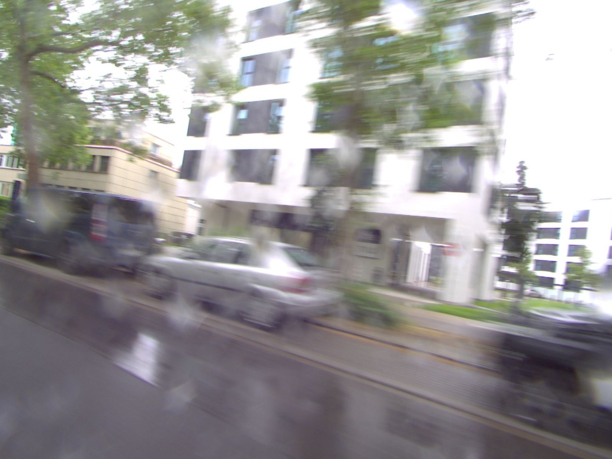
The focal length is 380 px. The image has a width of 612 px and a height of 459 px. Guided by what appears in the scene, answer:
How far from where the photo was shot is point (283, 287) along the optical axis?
6113mm

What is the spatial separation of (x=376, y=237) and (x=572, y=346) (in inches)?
724

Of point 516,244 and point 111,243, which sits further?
point 516,244

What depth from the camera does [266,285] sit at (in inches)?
244

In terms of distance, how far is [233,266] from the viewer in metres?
6.75

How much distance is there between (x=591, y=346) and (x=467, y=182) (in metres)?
14.6

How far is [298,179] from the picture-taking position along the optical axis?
21885 millimetres

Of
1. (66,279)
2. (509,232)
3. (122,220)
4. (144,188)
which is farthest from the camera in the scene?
(144,188)

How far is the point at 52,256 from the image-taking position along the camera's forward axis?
9416mm

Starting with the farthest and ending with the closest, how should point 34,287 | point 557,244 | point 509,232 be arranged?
point 557,244 → point 509,232 → point 34,287

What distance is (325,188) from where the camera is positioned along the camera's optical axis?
17.5 m

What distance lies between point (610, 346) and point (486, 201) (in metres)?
19.3

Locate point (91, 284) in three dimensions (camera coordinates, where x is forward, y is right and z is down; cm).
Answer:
(826, -471, 116)

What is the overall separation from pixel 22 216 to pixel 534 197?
52.8ft

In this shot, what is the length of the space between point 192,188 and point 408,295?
1627 cm

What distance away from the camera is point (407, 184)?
1857cm

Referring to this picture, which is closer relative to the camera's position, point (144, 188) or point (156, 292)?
point (156, 292)

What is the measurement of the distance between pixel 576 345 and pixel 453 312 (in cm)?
909

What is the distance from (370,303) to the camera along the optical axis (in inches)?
324

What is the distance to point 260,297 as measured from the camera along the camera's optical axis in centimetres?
632

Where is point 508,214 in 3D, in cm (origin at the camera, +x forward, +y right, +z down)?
(1271, 681, -49)

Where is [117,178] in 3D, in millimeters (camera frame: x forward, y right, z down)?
(32186, -16039, -4188)

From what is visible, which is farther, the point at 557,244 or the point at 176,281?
the point at 557,244
